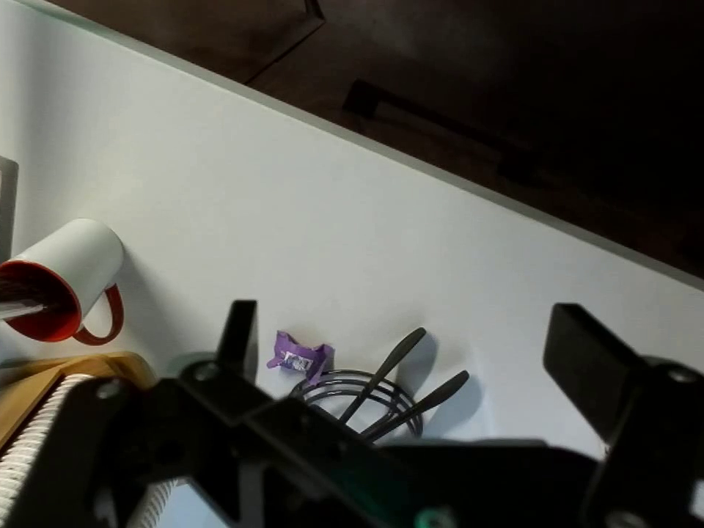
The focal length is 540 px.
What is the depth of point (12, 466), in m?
0.530
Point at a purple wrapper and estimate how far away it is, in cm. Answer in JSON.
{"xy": [300, 358], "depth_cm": 58.8}
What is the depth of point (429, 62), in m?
1.312
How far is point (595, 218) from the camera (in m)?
1.428
